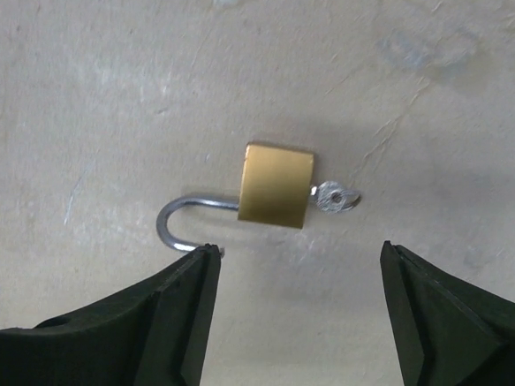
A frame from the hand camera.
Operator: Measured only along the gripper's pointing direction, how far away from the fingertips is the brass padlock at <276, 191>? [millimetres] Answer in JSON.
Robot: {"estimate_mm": 33}
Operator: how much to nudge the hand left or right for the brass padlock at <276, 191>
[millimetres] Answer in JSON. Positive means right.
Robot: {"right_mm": -11}
